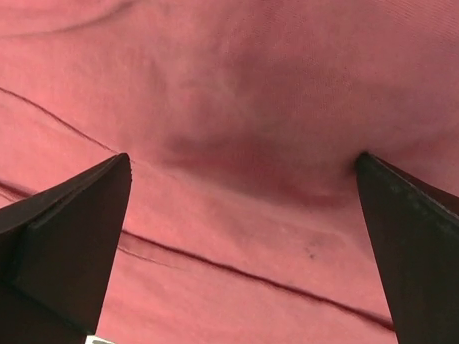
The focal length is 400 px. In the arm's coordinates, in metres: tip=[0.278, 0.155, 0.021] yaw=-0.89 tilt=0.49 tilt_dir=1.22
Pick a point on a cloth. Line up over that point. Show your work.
Cloth: at (106, 14)
Where the gripper would land: (251, 146)
Gap right in the picture ≈ -0.059 m
Gap up in the picture ≈ 0.050 m
Picture right, in the arm's axes = (cos(yaw), sin(yaw)) = (cos(-0.89), sin(-0.89)) = (0.629, -0.777)
Picture up, in the arm's axes = (-sin(yaw), cos(yaw)) = (0.777, 0.629)
Move = gap right · picture right + gap up · picture up = -0.059 · (0.629, -0.777) + 0.050 · (0.777, 0.629) = (0.002, 0.077) m
Target = tip + move = (0.278, 0.155) + (0.002, 0.077) = (0.280, 0.232) m
Length of the move = √(0.002² + 0.077²) = 0.077 m
Lined up before moving (within 0.02 m)? 0.077 ≥ 0.02, so no
